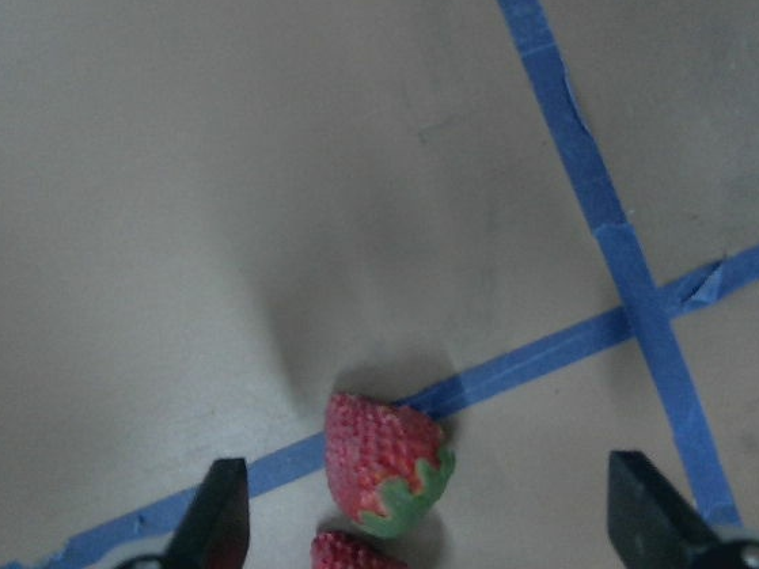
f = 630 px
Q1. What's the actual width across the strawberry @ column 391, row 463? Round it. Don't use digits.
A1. Three centimetres.

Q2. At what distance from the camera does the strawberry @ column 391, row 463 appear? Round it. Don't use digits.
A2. Fifteen centimetres.

